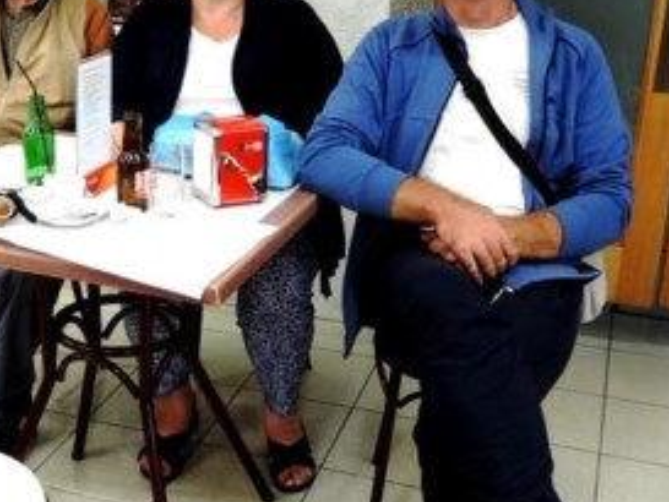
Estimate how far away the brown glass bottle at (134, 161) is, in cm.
161.7
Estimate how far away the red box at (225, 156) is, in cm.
166.9
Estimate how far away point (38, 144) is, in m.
1.771
